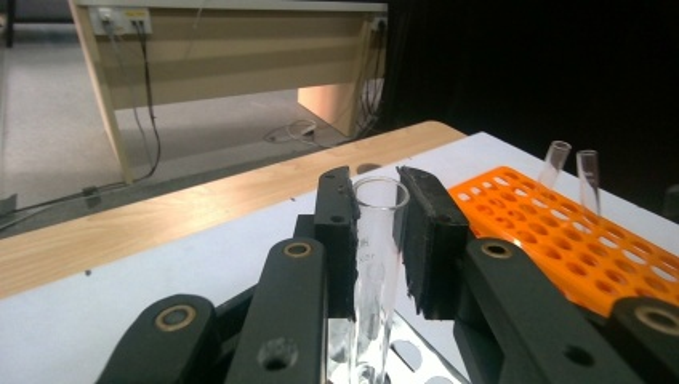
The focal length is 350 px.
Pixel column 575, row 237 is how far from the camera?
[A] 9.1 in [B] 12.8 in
[B] 12.8 in
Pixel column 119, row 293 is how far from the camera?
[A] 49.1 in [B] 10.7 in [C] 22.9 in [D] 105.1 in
[B] 10.7 in
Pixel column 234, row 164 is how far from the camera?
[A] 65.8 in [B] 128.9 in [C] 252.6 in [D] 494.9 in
[A] 65.8 in
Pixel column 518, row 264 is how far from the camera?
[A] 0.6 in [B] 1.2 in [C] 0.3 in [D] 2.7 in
[D] 2.7 in
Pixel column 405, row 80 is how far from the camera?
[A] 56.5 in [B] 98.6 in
[A] 56.5 in
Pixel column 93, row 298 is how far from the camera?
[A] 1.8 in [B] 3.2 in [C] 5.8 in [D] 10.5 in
[D] 10.5 in
